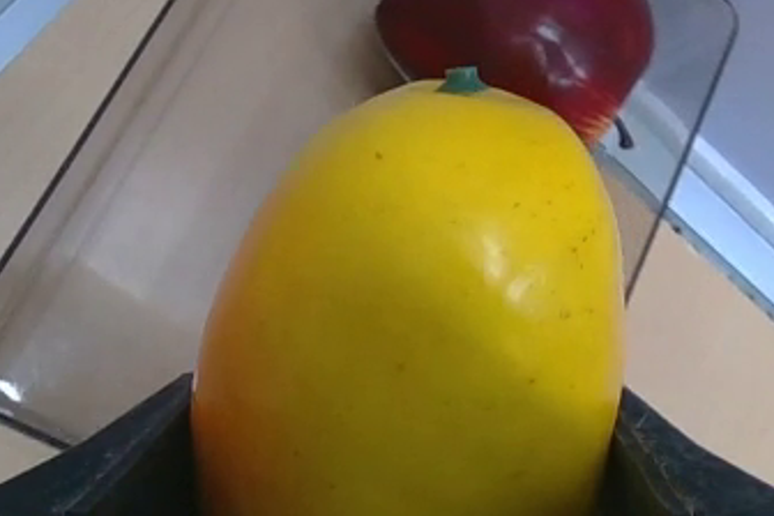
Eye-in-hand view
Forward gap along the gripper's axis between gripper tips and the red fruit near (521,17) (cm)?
Something like 15.8 cm.
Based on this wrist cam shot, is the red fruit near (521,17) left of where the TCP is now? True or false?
False
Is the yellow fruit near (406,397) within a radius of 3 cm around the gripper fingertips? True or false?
False
